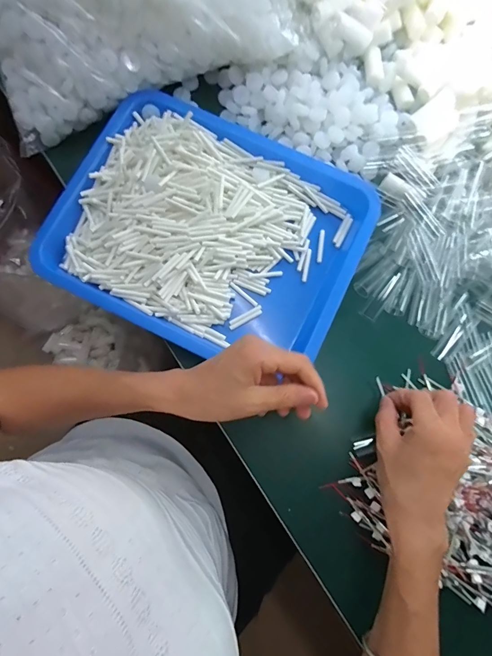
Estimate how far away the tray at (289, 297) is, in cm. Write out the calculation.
Edges: (73, 174), (343, 295)
Physical size ≈ 33.9 cm
Size in the image = √((343 − 73)² + (295 − 174)²) = 296 px
Focal length ≈ 360 px
Depth = focal length × physical size / size in the image = 360 × 33.9 / 296 = 41.2 cm
